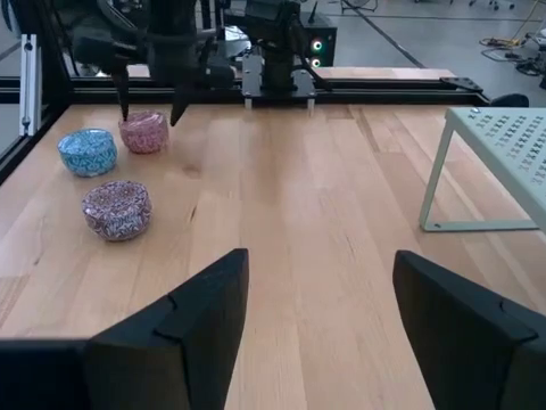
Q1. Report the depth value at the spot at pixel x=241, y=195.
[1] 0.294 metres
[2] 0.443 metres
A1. 2

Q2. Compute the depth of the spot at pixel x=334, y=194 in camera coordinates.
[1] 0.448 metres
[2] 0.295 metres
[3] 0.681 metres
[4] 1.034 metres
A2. 1

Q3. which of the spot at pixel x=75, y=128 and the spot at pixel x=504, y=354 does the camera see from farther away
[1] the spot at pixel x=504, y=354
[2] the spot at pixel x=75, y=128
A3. 2

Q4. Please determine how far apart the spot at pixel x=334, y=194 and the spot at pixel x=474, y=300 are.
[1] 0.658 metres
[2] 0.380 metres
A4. 2

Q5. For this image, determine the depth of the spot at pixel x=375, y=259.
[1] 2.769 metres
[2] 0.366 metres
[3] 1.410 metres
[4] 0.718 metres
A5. 2

